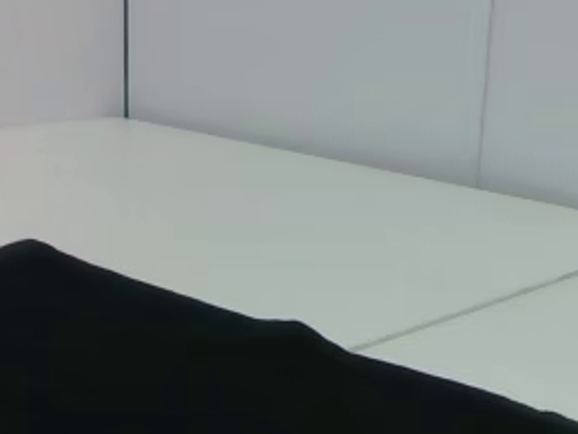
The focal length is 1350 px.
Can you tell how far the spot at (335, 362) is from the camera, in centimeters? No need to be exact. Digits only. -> 63
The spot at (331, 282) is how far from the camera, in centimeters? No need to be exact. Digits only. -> 78
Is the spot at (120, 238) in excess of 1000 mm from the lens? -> No.
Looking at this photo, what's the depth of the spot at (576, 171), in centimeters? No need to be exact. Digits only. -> 101
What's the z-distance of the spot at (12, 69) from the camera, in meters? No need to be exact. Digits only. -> 1.20
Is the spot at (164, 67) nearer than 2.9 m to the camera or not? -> Yes.
